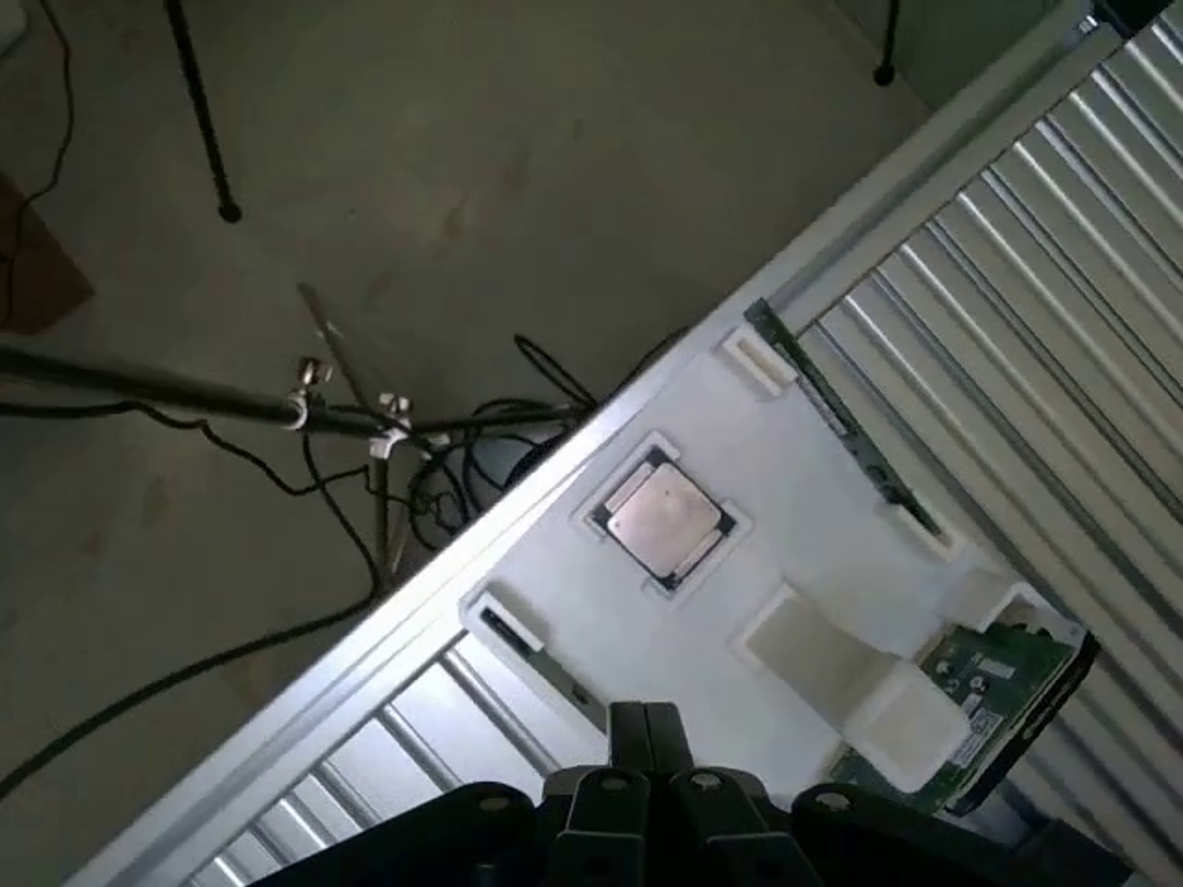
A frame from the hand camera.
> Quick one: is the square silver processor chip near x=662, y=518 under 10 cm wide? Return JSON.
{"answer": true}
> The square silver processor chip near x=662, y=518 is how far from the camera (cm)? Return JSON.
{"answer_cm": 32.9}
